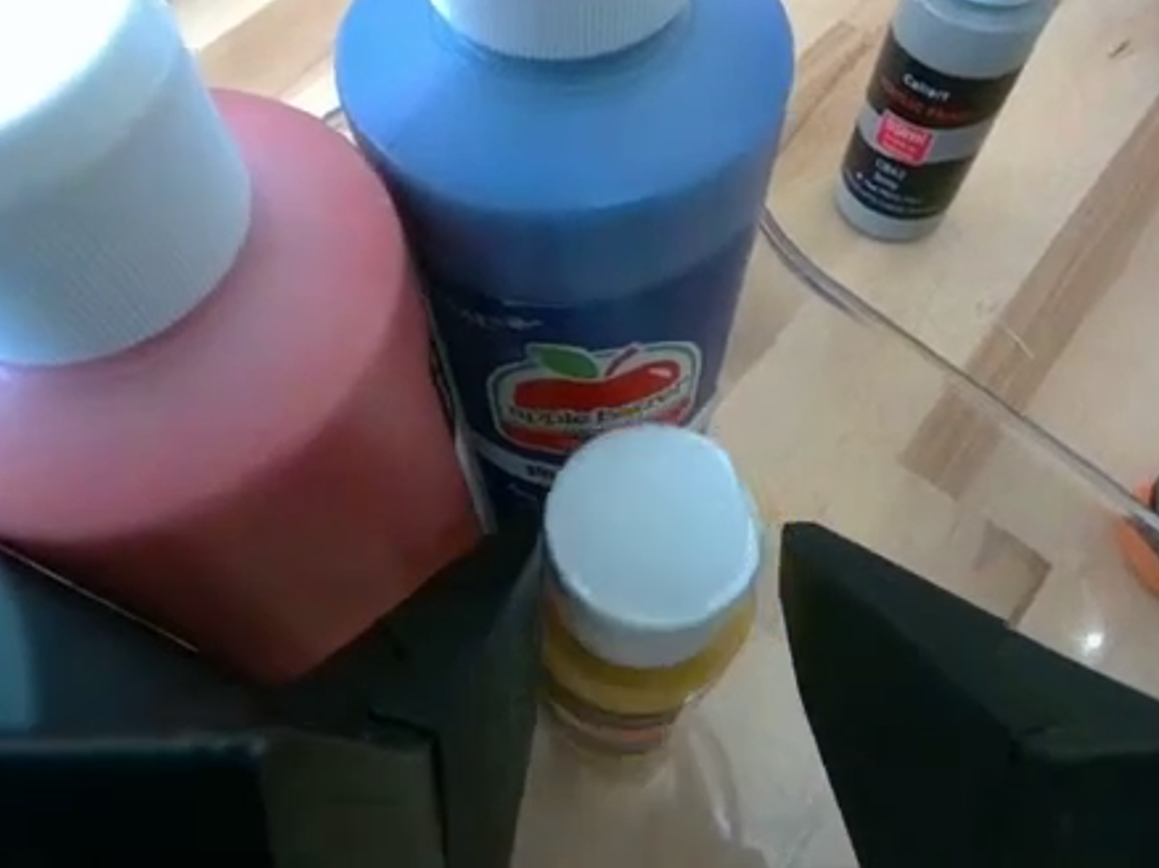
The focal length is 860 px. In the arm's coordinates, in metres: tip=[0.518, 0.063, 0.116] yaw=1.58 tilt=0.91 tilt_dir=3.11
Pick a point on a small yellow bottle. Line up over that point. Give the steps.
Small yellow bottle: at (633, 662)
Spot straight below the gripper: (666, 554)
Offset right in the picture ≈ -0.004 m
Offset up in the picture ≈ -0.013 m
Picture right, in the arm's axes = (cos(yaw), sin(yaw)) = (cos(1.58), sin(1.58)) = (-0.009, 1.000)
Picture up, in the arm's axes = (-sin(yaw), cos(yaw)) = (-1.000, -0.009)
Move = offset right × picture right + offset up × picture up = -0.004 × (-0.009, 1.000) + (-0.013) × (-1.000, -0.009) = (0.013, -0.004) m
Target = tip + move = (0.518, 0.063) + (0.013, -0.004) = (0.531, 0.059) m
Distance to move = √(0.013² + (-0.004)²) = 0.014 m
Already lined up (within 0.02 m)? 0.014 < 0.02, so yes
